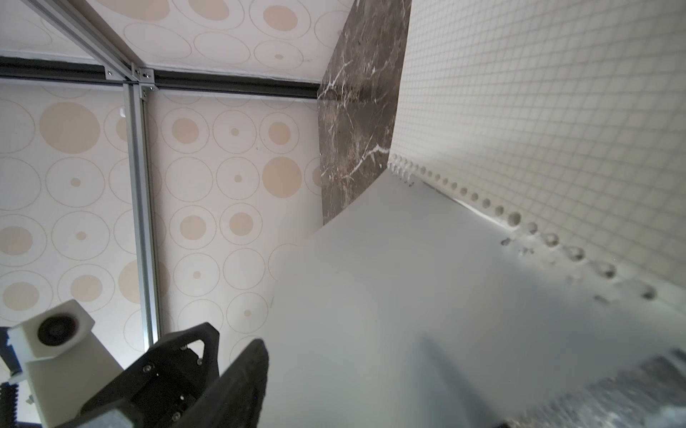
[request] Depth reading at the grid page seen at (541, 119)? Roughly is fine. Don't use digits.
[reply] Eleven centimetres.
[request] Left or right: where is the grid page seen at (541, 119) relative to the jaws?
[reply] Right.
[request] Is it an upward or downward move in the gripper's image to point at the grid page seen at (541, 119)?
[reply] Up.
